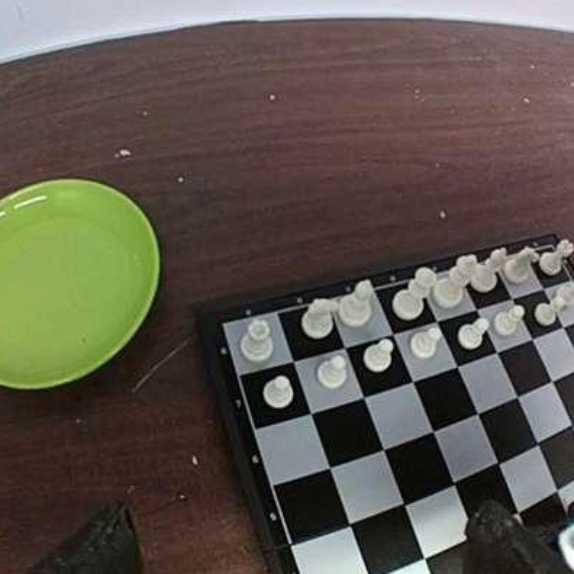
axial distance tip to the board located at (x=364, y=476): 11.6 centimeters.
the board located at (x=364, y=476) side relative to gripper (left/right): Right.
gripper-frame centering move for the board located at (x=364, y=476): 3.2 centimeters right, 10.9 centimeters down.
